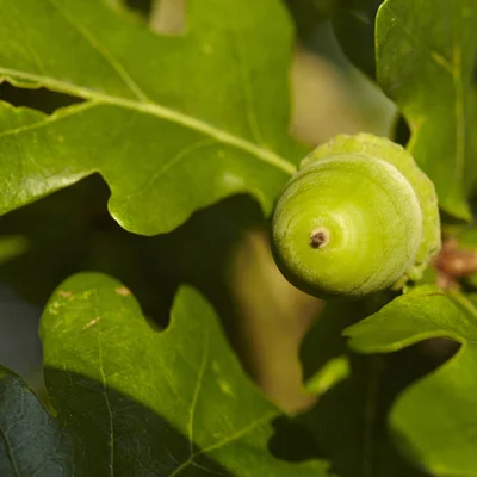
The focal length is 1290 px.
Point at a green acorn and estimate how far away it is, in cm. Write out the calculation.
Position in the image: (355, 220)
Edge pixels: (280, 270), (423, 173)
Span in the image = sqrt((423 - 280)^2 + (270 - 173)^2) = 173 px
Real span ≈ 1.7 cm
Depth = focal length * real span / span in the image = 1290 * 1.7 / 173 = 12.7 cm
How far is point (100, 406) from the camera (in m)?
0.129
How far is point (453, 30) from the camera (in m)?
0.148
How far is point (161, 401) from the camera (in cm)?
13.3
